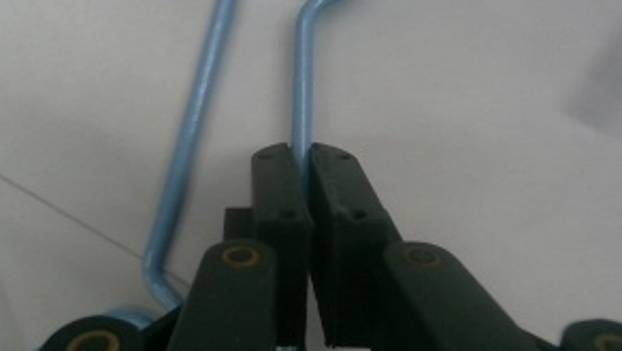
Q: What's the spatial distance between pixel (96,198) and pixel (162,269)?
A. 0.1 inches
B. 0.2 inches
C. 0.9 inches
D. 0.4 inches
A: C
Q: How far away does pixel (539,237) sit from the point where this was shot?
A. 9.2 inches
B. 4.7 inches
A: B
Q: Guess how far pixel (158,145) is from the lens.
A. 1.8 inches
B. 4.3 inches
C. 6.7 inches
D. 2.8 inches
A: B
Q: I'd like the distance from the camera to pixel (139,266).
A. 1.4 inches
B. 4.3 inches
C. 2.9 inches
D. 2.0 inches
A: B
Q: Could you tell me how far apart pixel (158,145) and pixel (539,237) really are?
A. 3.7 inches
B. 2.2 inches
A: A
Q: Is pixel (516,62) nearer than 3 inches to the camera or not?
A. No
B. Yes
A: A
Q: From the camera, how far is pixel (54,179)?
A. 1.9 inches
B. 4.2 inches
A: B
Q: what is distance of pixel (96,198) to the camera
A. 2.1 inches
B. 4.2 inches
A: B
